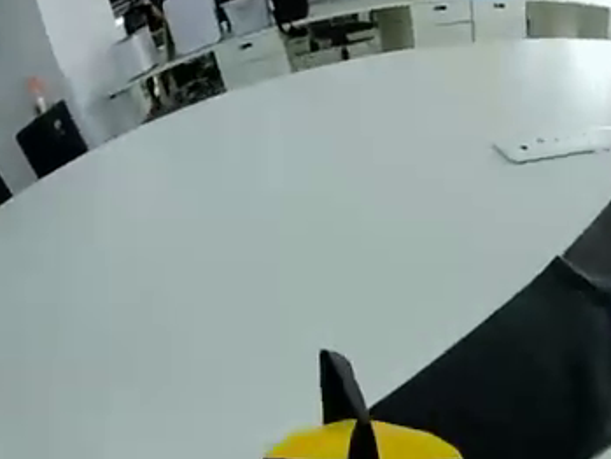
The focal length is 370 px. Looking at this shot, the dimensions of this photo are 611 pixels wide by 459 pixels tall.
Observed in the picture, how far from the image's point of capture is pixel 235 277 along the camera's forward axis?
35.5cm

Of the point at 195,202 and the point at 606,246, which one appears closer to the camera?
the point at 606,246

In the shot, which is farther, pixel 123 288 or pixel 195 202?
pixel 195 202

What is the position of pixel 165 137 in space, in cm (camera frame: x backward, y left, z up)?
(-77.5, 31.6, 20.8)

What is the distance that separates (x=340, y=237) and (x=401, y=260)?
0.069m

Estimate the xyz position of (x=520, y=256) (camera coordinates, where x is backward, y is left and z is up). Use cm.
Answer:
(-27.6, -18.1, -2.0)

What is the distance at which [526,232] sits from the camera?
0.296 m

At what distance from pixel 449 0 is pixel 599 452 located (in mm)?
2402

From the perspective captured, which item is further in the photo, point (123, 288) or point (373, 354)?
point (123, 288)

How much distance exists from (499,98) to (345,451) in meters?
0.598

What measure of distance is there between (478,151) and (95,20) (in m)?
3.008

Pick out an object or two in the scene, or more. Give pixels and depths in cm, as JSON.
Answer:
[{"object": "dark sleeve", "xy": [519, 391], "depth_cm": 19.1}, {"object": "counter", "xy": [221, 233], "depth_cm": 41.8}]

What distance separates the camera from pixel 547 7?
2.382m

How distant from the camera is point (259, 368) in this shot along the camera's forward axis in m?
0.268

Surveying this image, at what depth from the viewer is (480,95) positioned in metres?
0.543

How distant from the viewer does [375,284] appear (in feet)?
0.984

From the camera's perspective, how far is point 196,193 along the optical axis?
51.6 centimetres

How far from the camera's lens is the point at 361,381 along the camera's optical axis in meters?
0.237
